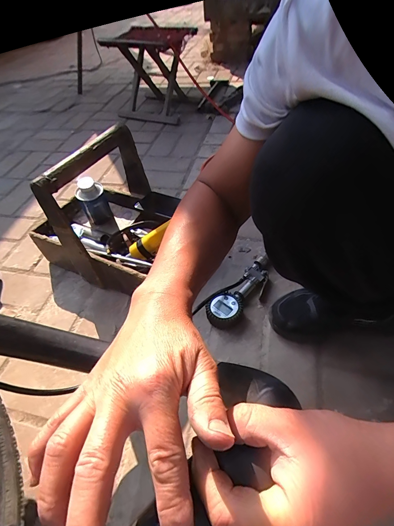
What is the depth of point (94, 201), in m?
0.675
